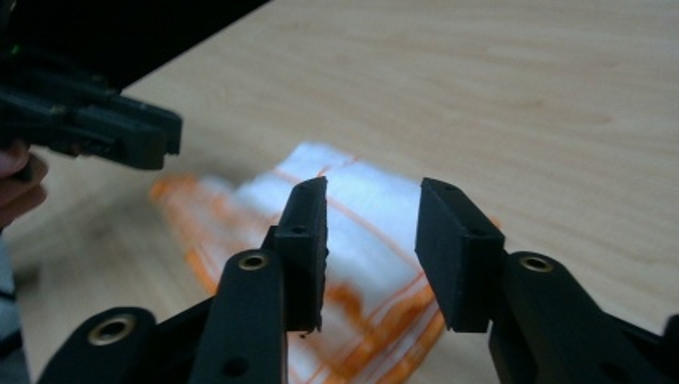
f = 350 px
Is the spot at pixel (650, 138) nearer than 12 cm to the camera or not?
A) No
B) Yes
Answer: A
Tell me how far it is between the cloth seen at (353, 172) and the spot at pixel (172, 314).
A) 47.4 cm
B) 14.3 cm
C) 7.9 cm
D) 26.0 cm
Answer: B
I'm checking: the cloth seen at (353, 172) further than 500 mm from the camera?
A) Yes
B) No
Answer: B
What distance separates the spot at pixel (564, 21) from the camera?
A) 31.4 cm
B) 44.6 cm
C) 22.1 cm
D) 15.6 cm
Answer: A
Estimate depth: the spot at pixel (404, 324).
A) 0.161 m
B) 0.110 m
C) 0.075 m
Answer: A
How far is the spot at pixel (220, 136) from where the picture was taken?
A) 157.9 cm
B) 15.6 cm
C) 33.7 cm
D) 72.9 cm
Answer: C
